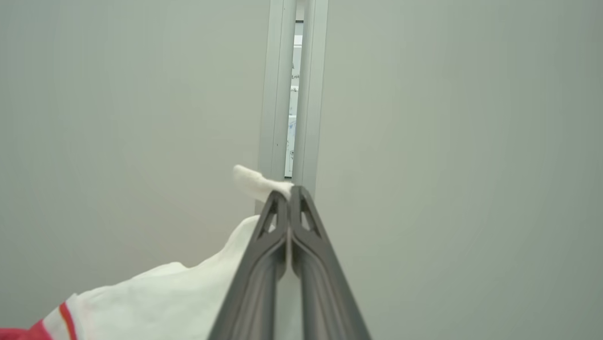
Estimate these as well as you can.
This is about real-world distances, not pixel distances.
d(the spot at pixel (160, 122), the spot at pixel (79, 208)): 16.9 cm
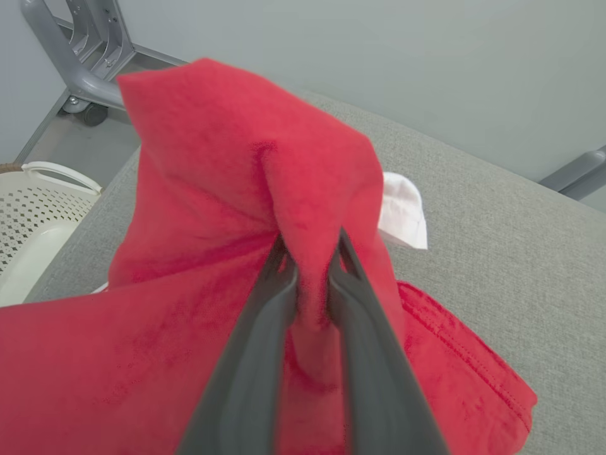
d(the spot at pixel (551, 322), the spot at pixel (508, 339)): 4.1 cm
